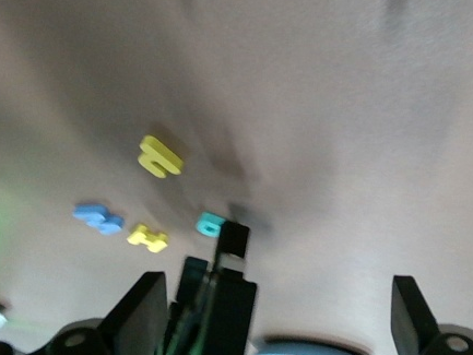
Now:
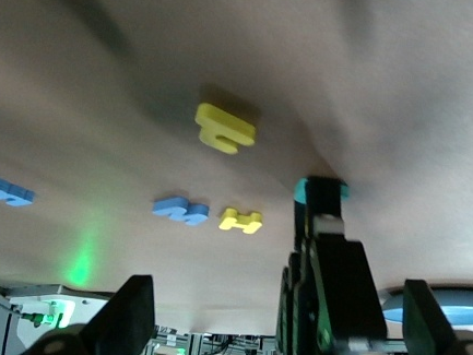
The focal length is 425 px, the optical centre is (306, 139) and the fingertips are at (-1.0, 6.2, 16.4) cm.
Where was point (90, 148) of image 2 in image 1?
[41, 142]
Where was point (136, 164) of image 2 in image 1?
[75, 167]
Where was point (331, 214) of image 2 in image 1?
[237, 255]
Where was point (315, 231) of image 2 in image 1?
[219, 265]
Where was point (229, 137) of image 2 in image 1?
[162, 164]
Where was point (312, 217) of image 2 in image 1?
[220, 253]
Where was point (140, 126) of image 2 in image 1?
[94, 135]
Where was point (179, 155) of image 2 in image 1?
[116, 169]
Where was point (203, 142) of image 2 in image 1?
[140, 163]
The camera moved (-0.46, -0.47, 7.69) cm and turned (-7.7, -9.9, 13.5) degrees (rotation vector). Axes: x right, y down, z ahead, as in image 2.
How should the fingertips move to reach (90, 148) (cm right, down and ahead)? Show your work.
Same point in image 1: (41, 142)
Lens distortion: small
With the camera's turn undone = (41, 142) rotated by (7.7, 9.9, -13.5) degrees = (134, 136)
Parallax in x = 134 - 90 = 44 px
Pixels from centre = 134 - 306 = -172 px
Depth = (focal length * move right - pixels from centre * move ahead) / parallax = (425 * (-0.46) - (-172) * 7.69) / 44 = (-195.5 - (-1322.68)) / 44 = 1127.18 / 44 = 25.6 cm
Right of the camera = (x - centre x) * depth / focal length = (90 - 306) * 25.6 / 425 = -13.0 cm
Down from the camera = (y - centre y) * depth / focal length = (148 - 139) * 25.6 / 425 = 0.5 cm
Offset = (right, down, depth) - fingertips = (-13.0, 0.5, 25.6) - (-1.0, 6.2, 16.4) = (-12.0, -5.7, 9.2) cm
If I closed now, would that point be between the fingertips? no
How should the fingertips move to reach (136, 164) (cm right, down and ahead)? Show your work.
Same point in image 1: (75, 167)
Lens distortion: small
With the camera's turn undone = (75, 167) rotated by (7.7, 9.9, -13.5) degrees = (169, 151)
Parallax in x = 169 - 136 = 33 px
Pixels from centre = 169 - 306 = -137 px
Depth = (focal length * move right - pixels from centre * move ahead) / parallax = (425 * (-0.46) - (-137) * 7.69) / 33 = (-195.5 - (-1053.53)) / 33 = 858.03 / 33 = 26.0 cm
Right of the camera = (x - centre x) * depth / focal length = (136 - 306) * 26.0 / 425 = -10.4 cm
Down from the camera = (y - centre y) * depth / focal length = (164 - 139) * 26.0 / 425 = 1.5 cm
Offset = (right, down, depth) - fingertips = (-10.4, 1.5, 26.0) - (-1.0, 6.2, 16.4) = (-9.4, -4.7, 9.6) cm
If I closed now, would that point be between the fingertips? no
